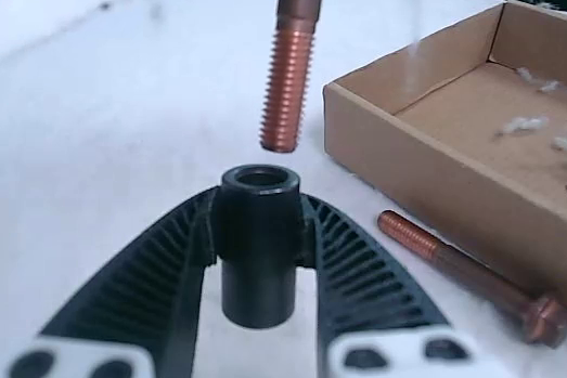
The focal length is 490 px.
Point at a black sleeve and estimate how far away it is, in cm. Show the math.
Pixel: (259, 243)
Opposite edges: (258, 165), (258, 328)
Span in the image = 328 - 165 = 163 px
Physical span ≈ 4.3 cm
Depth = focal length * physical span / span in the image = 490 * 4.3 / 163 = 12.9 cm
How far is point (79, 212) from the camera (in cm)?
25.3
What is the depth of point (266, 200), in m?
0.119
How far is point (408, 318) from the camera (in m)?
0.085
